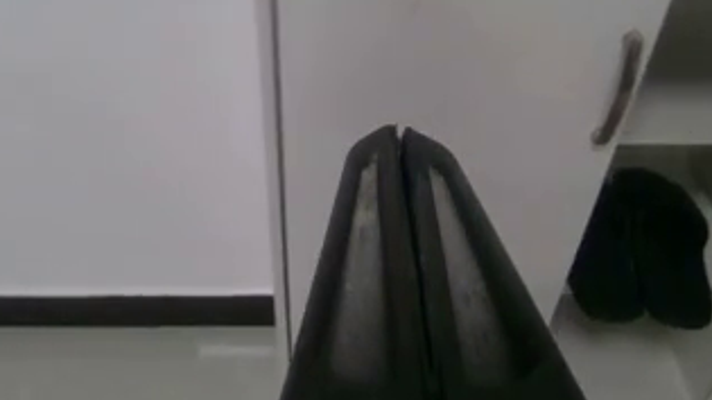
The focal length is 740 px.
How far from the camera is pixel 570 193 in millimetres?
539

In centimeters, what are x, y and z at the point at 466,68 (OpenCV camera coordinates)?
(6.6, -7.9, 44.7)

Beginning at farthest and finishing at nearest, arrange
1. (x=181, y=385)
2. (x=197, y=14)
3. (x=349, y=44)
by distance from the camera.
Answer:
(x=181, y=385) → (x=197, y=14) → (x=349, y=44)

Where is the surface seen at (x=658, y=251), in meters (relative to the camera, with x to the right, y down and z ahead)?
(0.305, 0.052, 0.756)

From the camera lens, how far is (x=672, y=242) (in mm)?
761

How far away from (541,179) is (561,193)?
0.077 ft

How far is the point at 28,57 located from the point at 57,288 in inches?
15.29

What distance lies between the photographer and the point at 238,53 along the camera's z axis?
74.6 centimetres

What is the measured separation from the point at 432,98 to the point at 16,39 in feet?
1.556

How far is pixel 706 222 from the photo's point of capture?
2.506 feet

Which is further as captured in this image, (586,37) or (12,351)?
(12,351)

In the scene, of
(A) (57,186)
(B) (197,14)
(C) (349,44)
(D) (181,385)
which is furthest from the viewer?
(D) (181,385)

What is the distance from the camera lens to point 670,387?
0.899 meters

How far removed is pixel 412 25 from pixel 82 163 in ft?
1.823

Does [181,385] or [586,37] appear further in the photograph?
[181,385]

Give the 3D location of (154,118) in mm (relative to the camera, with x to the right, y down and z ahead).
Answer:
(-220, -89, 805)

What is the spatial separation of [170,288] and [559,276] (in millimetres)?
593

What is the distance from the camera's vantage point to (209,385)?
102.0 cm

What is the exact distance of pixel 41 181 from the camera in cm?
86.8

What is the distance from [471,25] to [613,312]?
394 mm

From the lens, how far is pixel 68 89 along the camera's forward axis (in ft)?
2.527

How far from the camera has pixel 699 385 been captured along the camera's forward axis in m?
0.862
